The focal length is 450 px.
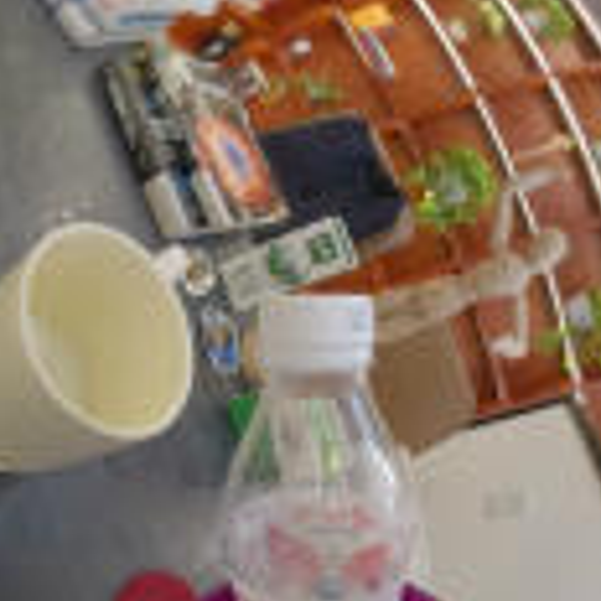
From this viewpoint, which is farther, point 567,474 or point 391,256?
point 391,256

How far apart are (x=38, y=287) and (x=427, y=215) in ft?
6.83

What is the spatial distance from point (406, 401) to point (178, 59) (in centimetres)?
90.5

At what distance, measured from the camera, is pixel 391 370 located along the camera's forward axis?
1.06 metres

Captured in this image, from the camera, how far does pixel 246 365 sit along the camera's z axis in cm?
44.1

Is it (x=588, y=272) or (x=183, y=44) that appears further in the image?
(x=183, y=44)

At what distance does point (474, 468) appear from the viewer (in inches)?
42.01

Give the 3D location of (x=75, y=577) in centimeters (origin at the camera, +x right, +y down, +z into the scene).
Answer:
(-13.0, 14.7, 19.5)

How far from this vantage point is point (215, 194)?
419mm

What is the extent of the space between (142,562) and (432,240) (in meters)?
2.25

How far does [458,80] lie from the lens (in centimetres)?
212.1

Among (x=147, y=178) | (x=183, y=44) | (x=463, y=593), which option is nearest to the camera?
(x=147, y=178)

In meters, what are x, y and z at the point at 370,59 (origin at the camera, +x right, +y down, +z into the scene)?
(0.357, -1.336, 2.188)

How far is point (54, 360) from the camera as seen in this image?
0.22m

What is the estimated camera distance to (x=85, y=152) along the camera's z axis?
1.117 ft

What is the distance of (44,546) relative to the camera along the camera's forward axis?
0.620 ft

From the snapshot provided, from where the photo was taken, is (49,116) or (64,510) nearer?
(64,510)

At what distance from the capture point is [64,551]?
0.20m

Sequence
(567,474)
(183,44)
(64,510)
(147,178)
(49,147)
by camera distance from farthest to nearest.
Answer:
(183,44) → (567,474) → (147,178) → (49,147) → (64,510)

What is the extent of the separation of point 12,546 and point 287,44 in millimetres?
2698

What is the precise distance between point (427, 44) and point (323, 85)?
24.77 inches

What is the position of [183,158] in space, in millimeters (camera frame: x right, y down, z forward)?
(-111, -142, 416)

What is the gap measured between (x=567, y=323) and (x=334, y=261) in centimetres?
205.7
